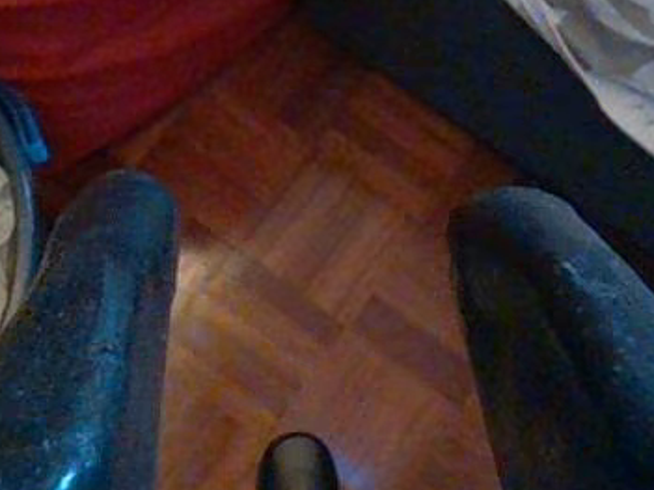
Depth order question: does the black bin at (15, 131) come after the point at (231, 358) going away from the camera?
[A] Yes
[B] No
B
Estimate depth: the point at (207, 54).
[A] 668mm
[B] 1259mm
A
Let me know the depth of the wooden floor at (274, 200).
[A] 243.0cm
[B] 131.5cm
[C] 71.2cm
C
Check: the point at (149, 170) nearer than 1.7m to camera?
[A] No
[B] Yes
B
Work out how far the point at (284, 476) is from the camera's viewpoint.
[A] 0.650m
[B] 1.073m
A
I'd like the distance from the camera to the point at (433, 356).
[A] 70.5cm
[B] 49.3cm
A
